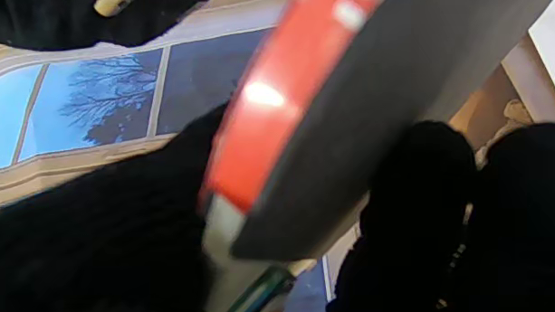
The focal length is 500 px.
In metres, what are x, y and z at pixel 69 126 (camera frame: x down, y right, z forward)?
(-0.043, -0.313, 0.758)

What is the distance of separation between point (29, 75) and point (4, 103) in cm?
6.9

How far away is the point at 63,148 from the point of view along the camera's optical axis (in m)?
0.723

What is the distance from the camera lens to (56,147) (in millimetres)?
727

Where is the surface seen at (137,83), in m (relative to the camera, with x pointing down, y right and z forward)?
(-0.112, -0.219, 0.790)

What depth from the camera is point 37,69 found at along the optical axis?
0.888 metres

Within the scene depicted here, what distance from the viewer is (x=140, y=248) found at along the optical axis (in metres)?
0.067

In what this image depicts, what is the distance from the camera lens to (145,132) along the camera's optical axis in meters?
0.707

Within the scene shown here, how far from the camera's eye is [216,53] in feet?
2.618

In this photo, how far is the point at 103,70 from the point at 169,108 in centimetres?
18.2

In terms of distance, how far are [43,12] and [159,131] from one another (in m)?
0.579

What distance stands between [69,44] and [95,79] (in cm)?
73.4

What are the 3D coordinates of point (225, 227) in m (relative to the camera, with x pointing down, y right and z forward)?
(0.011, -0.008, 0.074)

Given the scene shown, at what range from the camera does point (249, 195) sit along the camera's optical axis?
7.3cm

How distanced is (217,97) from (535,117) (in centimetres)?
41.6

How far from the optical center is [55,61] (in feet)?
2.929

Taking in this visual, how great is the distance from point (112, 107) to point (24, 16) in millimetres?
660

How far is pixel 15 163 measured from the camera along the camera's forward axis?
2.383 ft
